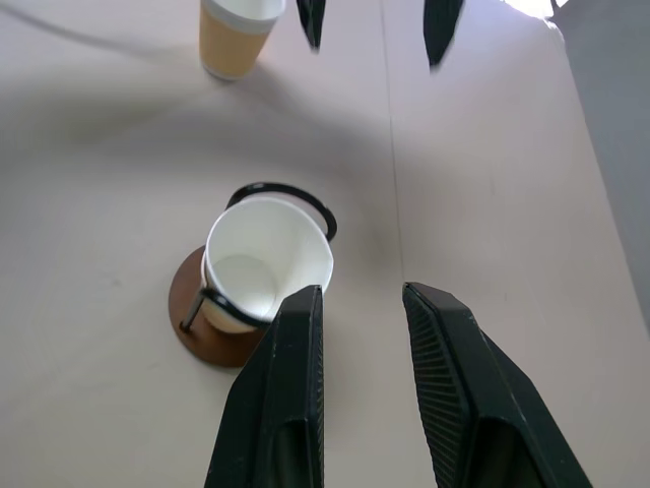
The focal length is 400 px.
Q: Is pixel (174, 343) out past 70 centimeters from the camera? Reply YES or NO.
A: NO
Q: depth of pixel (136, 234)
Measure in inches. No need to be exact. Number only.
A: 13
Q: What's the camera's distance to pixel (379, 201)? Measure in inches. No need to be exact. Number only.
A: 18
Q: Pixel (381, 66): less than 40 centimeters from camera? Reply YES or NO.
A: NO
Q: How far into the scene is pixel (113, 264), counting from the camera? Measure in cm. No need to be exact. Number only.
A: 32
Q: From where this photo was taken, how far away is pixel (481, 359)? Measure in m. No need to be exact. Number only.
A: 0.07
